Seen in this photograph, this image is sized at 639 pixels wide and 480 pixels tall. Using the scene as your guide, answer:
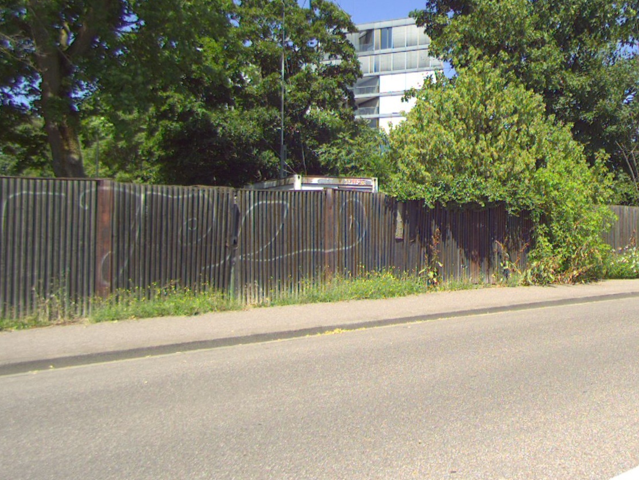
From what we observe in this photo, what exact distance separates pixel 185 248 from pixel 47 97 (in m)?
8.52

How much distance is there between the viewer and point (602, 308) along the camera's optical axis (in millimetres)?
9333

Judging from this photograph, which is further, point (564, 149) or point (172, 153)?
point (172, 153)

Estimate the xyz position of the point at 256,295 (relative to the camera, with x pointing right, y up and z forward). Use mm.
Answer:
(-1073, -941, 10346)

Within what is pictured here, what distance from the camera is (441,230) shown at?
1257 centimetres

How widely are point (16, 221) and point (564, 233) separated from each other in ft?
38.2

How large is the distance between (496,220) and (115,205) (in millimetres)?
8611

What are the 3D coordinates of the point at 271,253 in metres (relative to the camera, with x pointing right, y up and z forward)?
(-0.84, -0.23, 10.55)

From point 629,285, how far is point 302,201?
7.72m

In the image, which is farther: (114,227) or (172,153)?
(172,153)

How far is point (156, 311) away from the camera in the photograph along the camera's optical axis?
366 inches

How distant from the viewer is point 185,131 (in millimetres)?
32146

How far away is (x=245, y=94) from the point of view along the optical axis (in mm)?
31020

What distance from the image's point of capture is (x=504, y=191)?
13.4m

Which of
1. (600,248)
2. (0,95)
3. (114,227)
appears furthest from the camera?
(0,95)

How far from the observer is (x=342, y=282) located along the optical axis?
10.9m

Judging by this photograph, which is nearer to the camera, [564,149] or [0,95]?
[564,149]

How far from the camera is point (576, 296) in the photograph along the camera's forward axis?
1109 cm

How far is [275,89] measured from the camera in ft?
95.2

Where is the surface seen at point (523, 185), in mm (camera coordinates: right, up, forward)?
(6347, 1613, 16835)

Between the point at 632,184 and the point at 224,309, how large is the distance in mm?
19521

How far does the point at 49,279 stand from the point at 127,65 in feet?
27.7

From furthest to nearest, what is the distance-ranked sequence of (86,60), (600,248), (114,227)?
(86,60)
(600,248)
(114,227)
